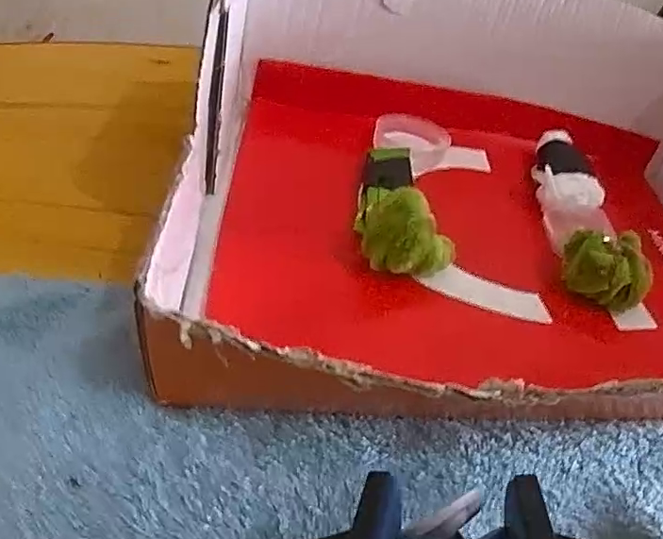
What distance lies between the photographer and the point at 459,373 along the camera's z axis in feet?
0.615

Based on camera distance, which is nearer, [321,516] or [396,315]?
[321,516]

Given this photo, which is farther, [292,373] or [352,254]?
[352,254]

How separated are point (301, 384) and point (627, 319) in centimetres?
15.3

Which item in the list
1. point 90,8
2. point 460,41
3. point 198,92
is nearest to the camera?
point 198,92

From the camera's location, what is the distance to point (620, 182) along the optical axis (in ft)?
1.030

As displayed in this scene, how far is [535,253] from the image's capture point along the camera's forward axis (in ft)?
0.820

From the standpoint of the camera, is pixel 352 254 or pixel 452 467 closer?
pixel 452 467

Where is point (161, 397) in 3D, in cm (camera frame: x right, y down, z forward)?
(-5.1, 3.6, 16.4)

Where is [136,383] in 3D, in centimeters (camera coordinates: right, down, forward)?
(-6.2, 3.3, 17.2)

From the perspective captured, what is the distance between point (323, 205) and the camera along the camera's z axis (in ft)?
0.819

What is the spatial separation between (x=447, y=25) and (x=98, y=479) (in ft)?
0.858

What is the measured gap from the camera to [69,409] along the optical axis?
0.530ft

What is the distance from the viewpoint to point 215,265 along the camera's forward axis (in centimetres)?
21.4

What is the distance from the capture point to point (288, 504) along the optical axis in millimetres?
149

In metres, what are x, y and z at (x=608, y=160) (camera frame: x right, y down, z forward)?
(0.168, -0.072, 0.326)

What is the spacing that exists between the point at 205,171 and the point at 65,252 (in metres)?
0.067

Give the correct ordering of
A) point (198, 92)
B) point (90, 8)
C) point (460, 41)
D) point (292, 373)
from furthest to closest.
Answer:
1. point (90, 8)
2. point (460, 41)
3. point (198, 92)
4. point (292, 373)

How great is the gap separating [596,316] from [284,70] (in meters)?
0.199

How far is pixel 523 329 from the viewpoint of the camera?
208 millimetres

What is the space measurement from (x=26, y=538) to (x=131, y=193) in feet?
0.524

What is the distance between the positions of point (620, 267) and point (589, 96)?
0.461ft

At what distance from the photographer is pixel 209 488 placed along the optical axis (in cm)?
15.0
